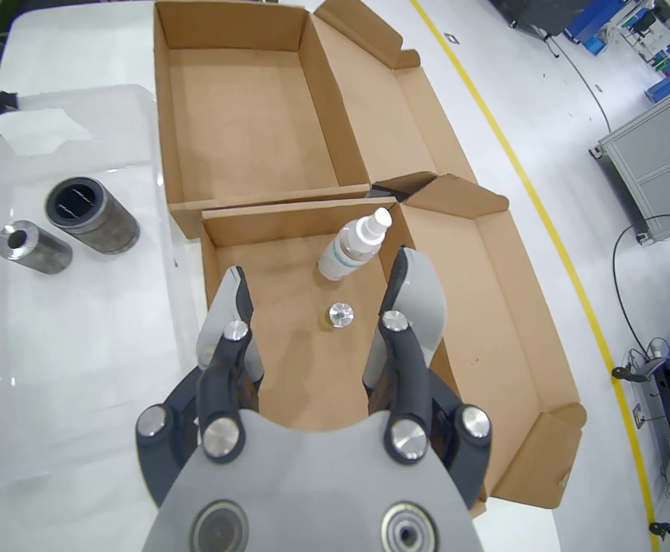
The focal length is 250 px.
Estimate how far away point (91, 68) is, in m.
0.321
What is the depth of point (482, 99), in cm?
168.3
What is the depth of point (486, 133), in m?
1.554
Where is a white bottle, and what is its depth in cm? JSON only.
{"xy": [361, 236], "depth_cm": 20.9}
